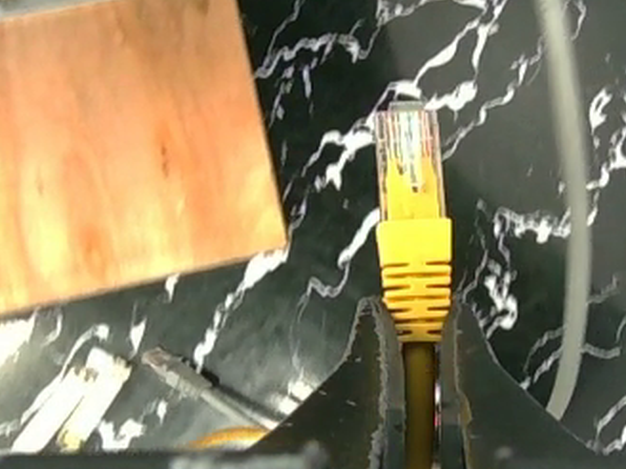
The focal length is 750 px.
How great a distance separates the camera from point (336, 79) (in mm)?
468

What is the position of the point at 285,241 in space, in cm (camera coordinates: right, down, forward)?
(-1.5, 0.4, 44.6)

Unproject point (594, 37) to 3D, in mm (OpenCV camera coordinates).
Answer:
(182, -128, 461)

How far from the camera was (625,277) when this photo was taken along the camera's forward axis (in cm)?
43.9

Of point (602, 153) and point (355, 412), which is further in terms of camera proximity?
point (602, 153)

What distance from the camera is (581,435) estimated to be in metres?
0.429

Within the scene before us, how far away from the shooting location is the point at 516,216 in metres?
0.449

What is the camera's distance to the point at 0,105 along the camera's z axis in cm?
46.5

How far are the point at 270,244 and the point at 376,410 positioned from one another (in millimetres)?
358

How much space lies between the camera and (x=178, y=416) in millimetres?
446

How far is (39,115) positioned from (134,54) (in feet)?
0.213

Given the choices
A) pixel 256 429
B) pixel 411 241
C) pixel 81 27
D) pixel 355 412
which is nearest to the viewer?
pixel 355 412

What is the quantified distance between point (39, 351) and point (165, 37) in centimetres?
19.8

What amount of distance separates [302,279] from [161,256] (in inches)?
3.21

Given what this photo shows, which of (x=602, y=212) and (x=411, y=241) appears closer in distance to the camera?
(x=411, y=241)

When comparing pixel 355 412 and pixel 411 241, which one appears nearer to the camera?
pixel 355 412

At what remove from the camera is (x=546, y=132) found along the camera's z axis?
0.455 m

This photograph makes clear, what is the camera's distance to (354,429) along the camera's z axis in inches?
3.31

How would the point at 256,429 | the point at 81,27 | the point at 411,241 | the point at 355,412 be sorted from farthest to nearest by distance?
the point at 81,27
the point at 256,429
the point at 411,241
the point at 355,412

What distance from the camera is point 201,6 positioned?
467 millimetres

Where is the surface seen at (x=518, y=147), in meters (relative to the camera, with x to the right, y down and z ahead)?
(0.128, -0.054, 0.455)

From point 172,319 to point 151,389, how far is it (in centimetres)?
4.1

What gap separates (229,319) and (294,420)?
367mm
